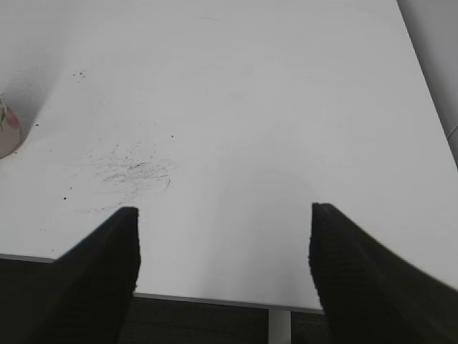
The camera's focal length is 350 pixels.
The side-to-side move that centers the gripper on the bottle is 24.0 centimeters left.
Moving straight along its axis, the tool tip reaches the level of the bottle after 28.8 centimeters.
